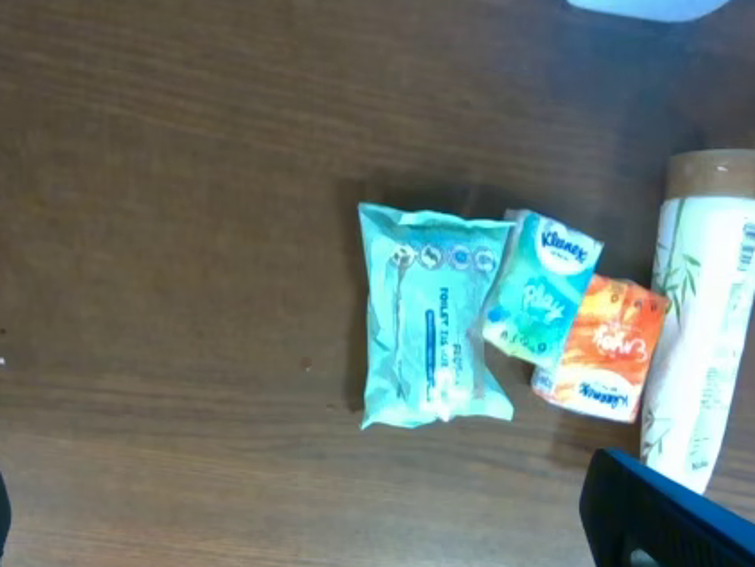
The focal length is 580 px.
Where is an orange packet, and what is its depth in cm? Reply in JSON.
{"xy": [594, 384], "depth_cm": 32.5}
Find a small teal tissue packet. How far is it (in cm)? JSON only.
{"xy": [431, 250], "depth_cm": 30.5}
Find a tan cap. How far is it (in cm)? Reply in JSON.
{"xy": [730, 173], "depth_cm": 30.6}
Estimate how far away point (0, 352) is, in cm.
31.3
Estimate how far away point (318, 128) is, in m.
0.33
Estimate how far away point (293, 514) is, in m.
0.33
